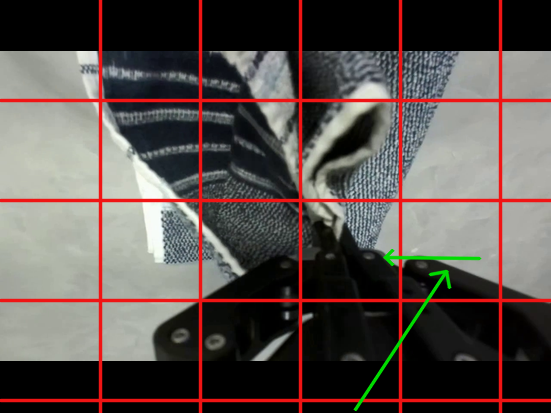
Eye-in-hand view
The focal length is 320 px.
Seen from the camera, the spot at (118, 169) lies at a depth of 22.5 cm.
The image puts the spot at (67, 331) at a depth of 31.7 cm.
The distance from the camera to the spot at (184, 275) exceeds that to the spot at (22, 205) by 7.6 cm.
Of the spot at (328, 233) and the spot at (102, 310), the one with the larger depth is the spot at (102, 310).
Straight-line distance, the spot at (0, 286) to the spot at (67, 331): 7.9 cm.
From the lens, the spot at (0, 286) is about 26.8 cm away.
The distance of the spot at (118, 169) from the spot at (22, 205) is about 7.5 cm.
